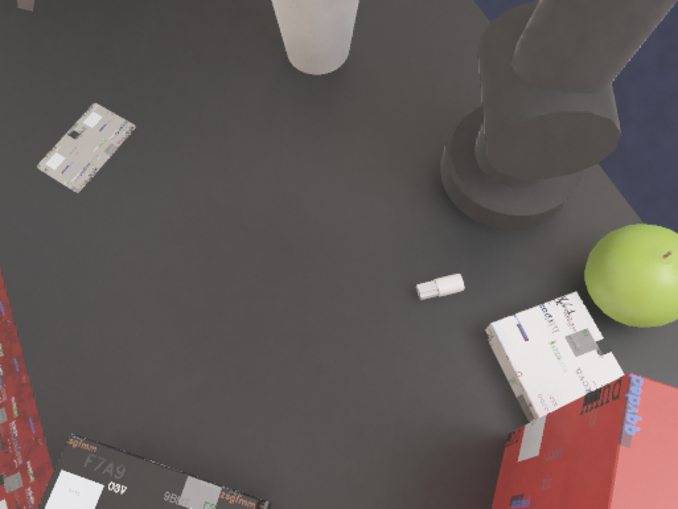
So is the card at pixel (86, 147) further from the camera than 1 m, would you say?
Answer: No.
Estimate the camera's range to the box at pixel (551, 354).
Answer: Approximately 0.478 m.
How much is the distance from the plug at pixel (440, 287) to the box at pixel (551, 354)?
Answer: Approximately 0.096 m.
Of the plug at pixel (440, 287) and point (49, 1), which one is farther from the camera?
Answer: Point (49, 1) is farther.
